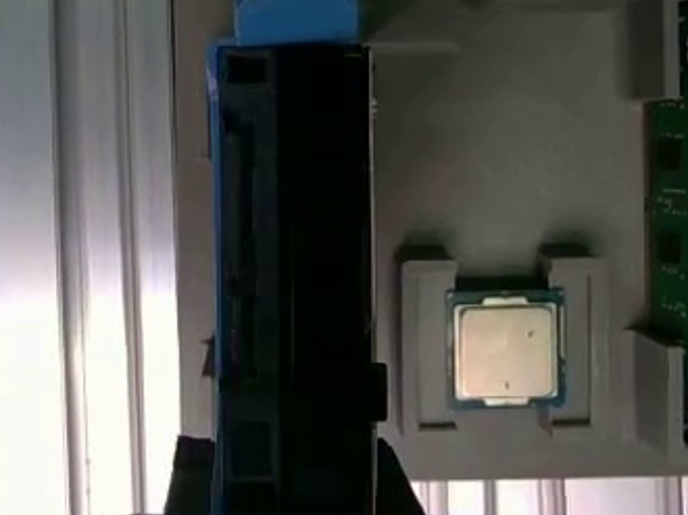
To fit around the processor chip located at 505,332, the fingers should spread 34 millimetres.
